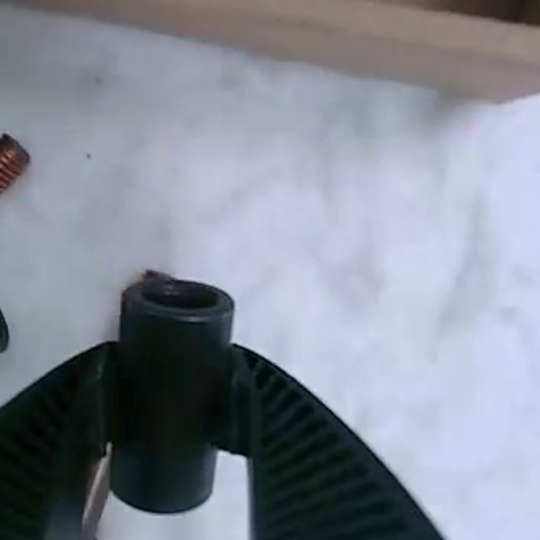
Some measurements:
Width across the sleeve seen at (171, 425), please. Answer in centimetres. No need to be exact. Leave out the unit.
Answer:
2
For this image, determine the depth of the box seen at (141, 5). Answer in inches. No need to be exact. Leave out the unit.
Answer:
5
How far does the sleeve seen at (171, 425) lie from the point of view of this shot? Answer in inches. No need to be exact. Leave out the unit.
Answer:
5
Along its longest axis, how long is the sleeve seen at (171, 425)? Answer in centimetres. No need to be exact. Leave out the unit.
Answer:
4
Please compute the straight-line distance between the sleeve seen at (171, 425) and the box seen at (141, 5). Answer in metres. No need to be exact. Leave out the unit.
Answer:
0.07
